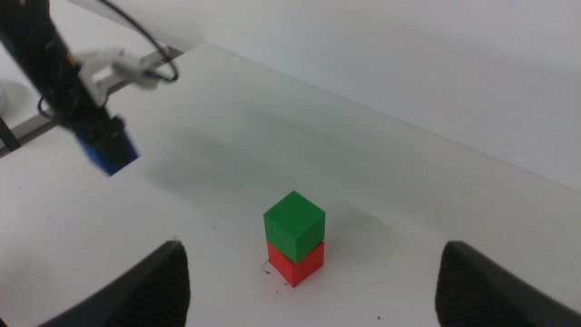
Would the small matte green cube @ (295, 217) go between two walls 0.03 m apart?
no
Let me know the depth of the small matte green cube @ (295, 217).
Approximately 44.6 cm.
